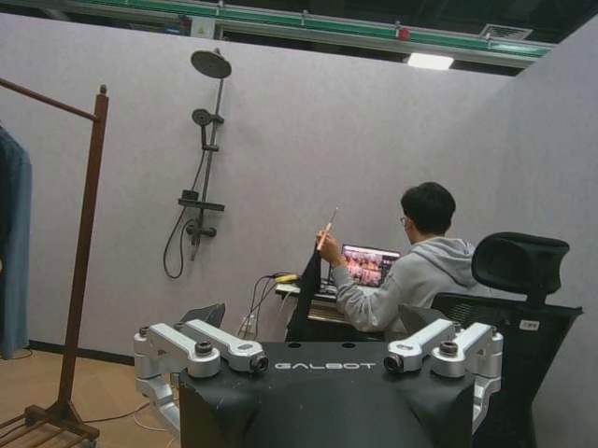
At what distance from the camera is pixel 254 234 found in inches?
91.10

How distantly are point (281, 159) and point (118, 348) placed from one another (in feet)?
5.317

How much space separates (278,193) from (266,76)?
29.69 inches

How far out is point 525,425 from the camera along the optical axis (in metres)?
1.109

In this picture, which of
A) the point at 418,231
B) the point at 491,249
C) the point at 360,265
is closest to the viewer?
the point at 491,249

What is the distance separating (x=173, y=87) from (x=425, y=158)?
5.461 feet

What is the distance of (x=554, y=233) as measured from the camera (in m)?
1.642

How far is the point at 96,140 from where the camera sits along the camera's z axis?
60.22 inches

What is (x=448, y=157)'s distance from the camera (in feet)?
7.354

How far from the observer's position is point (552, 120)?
1.789 metres

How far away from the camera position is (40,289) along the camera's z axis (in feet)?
7.869

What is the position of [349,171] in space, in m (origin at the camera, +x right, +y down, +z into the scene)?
(0.338, -0.345, 2.279)

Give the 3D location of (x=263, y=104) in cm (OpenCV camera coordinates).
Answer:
(-20.6, -77.8, 231.5)

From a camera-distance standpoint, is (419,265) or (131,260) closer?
(419,265)

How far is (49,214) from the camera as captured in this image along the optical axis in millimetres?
2398

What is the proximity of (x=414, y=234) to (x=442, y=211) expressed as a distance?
0.133 m

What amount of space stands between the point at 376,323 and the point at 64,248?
7.004ft

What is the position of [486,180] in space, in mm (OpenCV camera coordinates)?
(1165, -282, 2225)

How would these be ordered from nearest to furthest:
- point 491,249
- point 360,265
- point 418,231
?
point 491,249 < point 418,231 < point 360,265

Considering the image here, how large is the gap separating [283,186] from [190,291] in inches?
35.41

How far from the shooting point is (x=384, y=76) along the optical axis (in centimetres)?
226.9

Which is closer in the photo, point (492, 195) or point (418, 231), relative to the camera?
point (418, 231)

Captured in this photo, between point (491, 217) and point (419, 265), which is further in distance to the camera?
point (491, 217)
